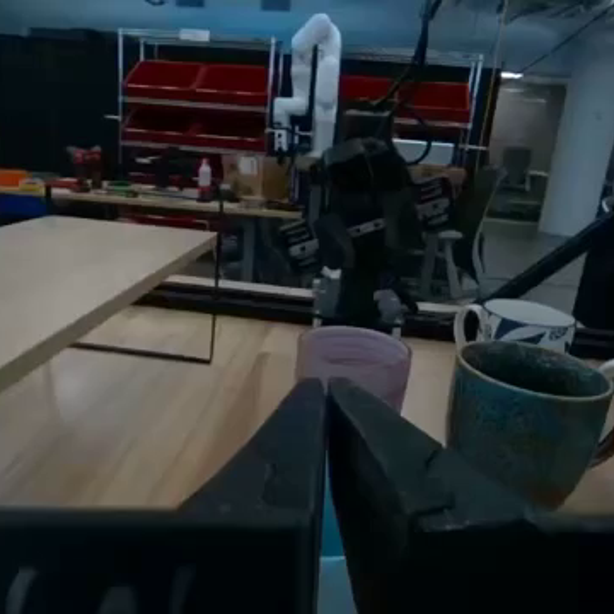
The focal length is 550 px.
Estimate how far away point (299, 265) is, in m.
0.601
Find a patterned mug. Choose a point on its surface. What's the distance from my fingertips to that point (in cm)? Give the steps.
Where the fingertips would meet: pixel (332, 409), depth ~ 11.0 cm
Patterned mug: pixel (500, 321), depth ~ 47.1 cm
Ahead = object depth - fingertip depth = 47.1 - 11.0 = 36.1 cm
Right of the fingertips ~ 17.7 cm
Down from the fingertips ~ -1.1 cm
Straight-line distance = sqrt(ahead**2 + right**2 + down**2) = sqrt(36.1**2 + 17.7**2 + (-1.1)**2) = 40.2 cm
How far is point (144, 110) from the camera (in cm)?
434.4
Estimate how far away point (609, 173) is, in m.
4.620
